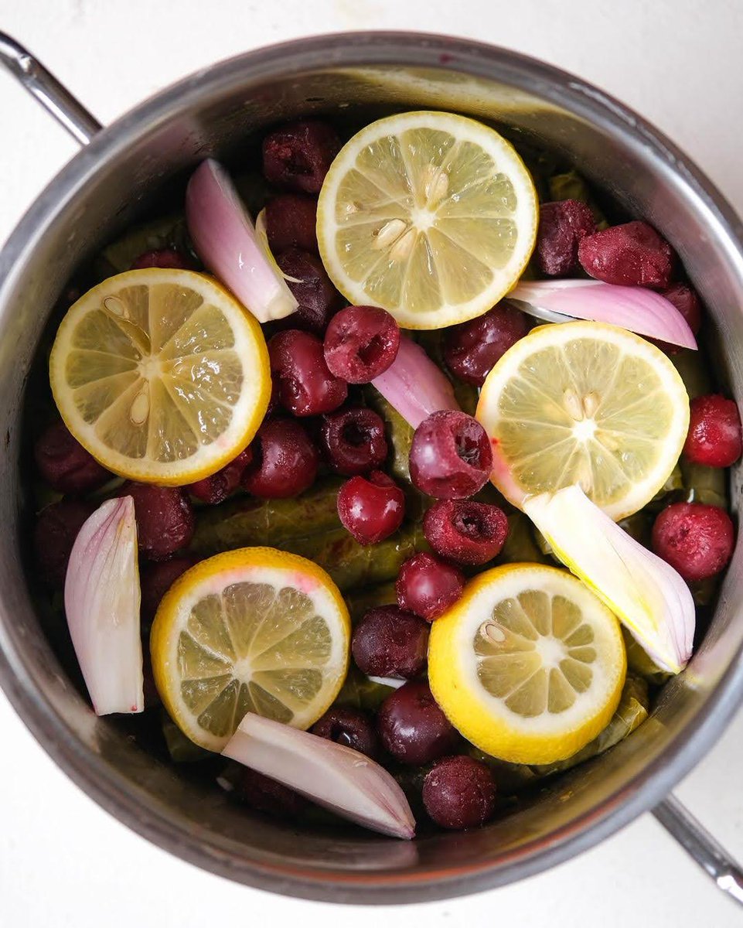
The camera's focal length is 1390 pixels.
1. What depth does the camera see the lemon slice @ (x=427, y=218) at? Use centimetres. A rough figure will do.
35
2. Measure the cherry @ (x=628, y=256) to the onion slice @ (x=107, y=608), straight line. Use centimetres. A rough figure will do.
15
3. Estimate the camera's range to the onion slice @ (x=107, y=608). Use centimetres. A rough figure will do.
34
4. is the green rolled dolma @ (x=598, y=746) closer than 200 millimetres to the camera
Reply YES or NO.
NO
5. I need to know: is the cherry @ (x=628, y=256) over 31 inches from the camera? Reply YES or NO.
NO
